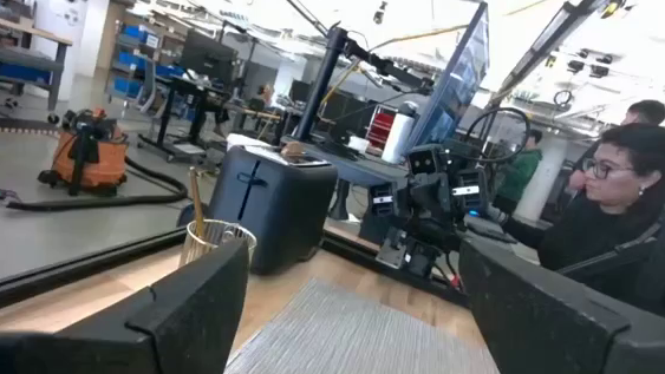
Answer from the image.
**depth of the surface at (419,194)
[cm] A rough figure will do. Format: JSON**
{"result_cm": 60}

**quick q: the surface at (406,30) under 710 cm from the cam? Format: JSON**
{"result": true}

**does the surface at (438,176) sit further than 140 cm away from the lens
Format: JSON**
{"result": false}

**What is the distance between the camera and the surface at (104,205)? [cm] A rough figure will do. Format: JSON**
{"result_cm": 288}

**Is the surface at (442,118) at less than 190 cm from the camera? Format: JSON**
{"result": true}

**How far does the surface at (158,74) lie from the point of view of this shot? [cm] A rough figure will do. Format: JSON**
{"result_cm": 469}

**Checking: how far is the surface at (128,271) from my camera right now? [cm] A rough figure will do. Format: JSON**
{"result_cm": 47}

